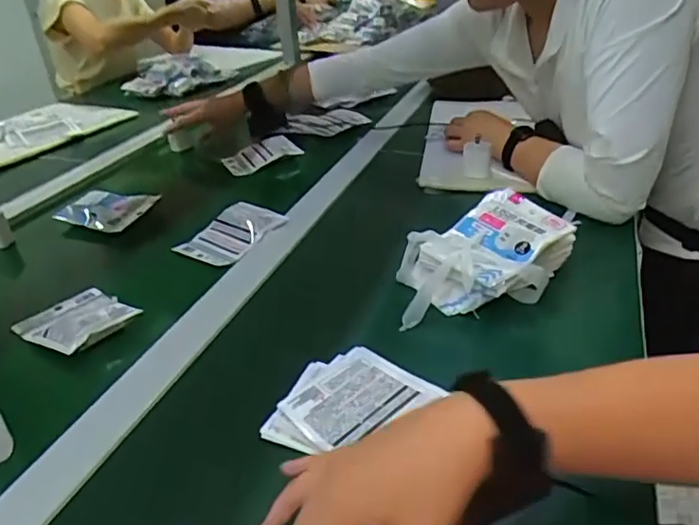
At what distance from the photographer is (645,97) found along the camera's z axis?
67.7 centimetres

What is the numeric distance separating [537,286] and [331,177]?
54.4cm

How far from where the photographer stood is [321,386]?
500mm

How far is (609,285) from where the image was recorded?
72.8 cm

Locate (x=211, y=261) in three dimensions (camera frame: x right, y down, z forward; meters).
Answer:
(-0.174, -0.002, 0.735)

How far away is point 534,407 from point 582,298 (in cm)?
44.6

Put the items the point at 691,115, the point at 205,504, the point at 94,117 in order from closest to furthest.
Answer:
the point at 205,504 → the point at 691,115 → the point at 94,117

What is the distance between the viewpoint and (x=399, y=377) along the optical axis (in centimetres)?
50.2

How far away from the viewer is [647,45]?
66.7 centimetres

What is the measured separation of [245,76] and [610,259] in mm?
1040

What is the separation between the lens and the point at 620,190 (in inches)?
27.54

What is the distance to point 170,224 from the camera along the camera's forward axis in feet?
4.782

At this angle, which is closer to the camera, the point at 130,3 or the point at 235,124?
the point at 235,124

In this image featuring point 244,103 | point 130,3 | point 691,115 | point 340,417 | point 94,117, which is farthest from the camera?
point 130,3

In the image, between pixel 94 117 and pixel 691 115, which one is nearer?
pixel 691 115

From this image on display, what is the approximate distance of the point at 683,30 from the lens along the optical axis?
0.668 metres

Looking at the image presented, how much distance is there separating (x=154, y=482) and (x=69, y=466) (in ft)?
0.291

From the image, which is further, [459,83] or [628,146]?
[459,83]

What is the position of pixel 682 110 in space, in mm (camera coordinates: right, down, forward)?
(411, -188, 720)

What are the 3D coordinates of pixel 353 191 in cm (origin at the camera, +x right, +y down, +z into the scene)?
(0.7, -12.1, 100.2)

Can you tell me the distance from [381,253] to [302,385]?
626 mm

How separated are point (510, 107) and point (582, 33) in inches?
16.20

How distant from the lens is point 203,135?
110.2cm
